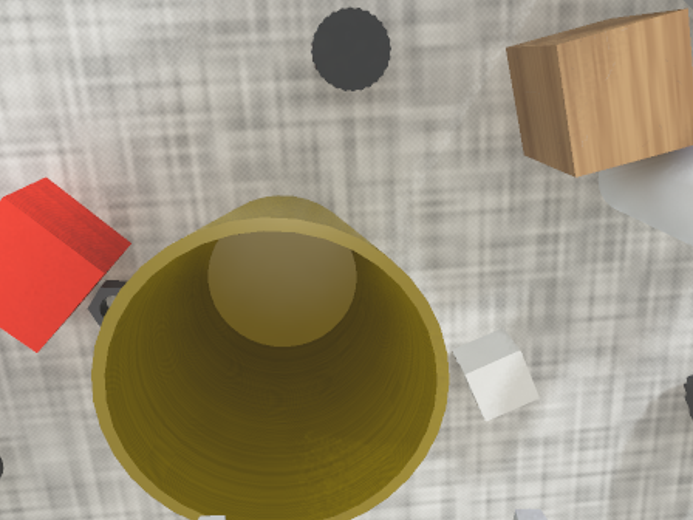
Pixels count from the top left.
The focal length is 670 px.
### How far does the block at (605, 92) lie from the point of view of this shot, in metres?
Around 0.186 metres.

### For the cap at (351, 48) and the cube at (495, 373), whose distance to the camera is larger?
The cube.

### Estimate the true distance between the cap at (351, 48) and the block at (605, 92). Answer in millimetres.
Around 74 millimetres.

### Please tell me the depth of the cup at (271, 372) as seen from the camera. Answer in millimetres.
Around 232 millimetres.

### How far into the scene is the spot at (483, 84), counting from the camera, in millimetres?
Around 229 millimetres.

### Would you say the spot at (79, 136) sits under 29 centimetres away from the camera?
Yes.

